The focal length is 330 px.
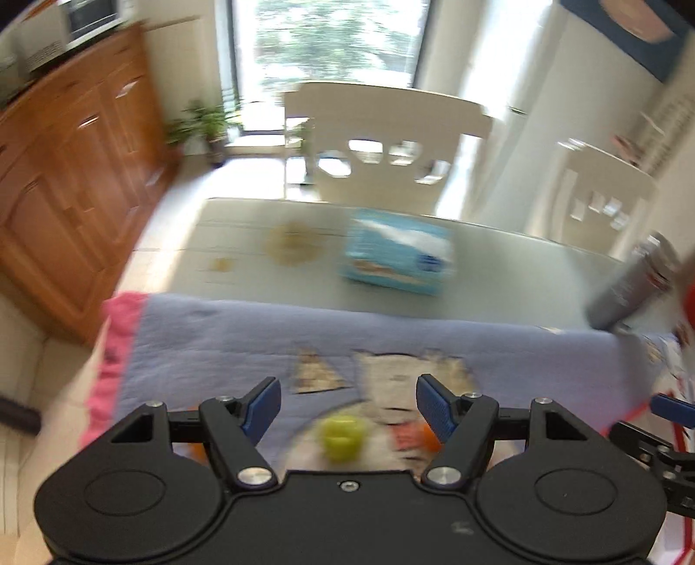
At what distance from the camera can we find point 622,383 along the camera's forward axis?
0.34 meters

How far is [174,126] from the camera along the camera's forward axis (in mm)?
1369

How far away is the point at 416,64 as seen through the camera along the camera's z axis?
4.162ft

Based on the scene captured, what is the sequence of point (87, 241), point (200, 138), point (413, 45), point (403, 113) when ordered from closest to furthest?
1. point (403, 113)
2. point (87, 241)
3. point (413, 45)
4. point (200, 138)

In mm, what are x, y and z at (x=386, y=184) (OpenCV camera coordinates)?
(66, -206, 528)

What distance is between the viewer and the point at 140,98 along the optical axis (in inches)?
39.74

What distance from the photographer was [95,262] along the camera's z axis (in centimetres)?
100.1

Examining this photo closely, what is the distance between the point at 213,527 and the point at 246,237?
440 millimetres

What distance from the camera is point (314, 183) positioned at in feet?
1.71

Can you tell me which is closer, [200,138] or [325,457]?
[325,457]

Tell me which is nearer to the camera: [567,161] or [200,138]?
[567,161]

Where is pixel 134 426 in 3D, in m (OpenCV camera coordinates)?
(-0.062, 0.035, 0.075)

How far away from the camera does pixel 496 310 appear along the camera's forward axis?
41.8 cm

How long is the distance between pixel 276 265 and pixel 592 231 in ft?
2.23

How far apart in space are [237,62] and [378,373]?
5.601 ft

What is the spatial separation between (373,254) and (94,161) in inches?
47.20

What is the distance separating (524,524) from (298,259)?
1.361ft

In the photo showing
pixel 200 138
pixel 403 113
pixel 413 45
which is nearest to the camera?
pixel 403 113

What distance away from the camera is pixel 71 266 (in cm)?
84.9

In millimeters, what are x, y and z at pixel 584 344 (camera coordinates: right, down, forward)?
(331, 56, 363)

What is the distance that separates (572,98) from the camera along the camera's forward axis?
2.181 ft

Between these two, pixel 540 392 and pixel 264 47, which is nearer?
pixel 540 392

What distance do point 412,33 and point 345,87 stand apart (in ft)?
4.22
